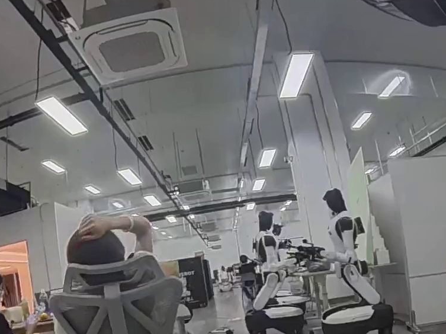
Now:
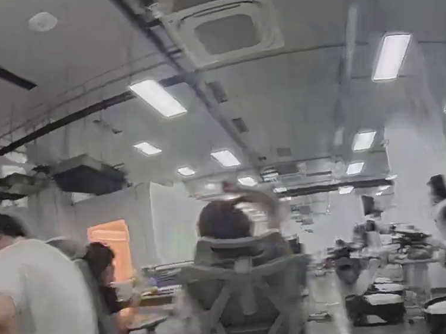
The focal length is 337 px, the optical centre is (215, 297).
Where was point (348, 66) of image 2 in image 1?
[254, 84]
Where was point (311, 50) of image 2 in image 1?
[219, 69]
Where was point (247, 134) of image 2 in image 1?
[152, 152]
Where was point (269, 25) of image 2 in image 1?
[174, 44]
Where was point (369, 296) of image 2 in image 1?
[269, 310]
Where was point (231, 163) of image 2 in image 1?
[136, 181]
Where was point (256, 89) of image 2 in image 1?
[162, 107]
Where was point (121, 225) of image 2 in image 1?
[23, 246]
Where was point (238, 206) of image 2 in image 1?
[114, 230]
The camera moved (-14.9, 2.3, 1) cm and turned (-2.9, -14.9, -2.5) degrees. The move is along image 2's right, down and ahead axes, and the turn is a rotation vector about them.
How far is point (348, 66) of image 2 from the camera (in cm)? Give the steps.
Match in image 1: (254, 84)
Lens distortion: too large to triangulate
Depth ~ 460.2 cm
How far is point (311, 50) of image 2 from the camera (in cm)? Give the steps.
Match in image 1: (219, 69)
Lens distortion: too large to triangulate
Depth ~ 520.7 cm
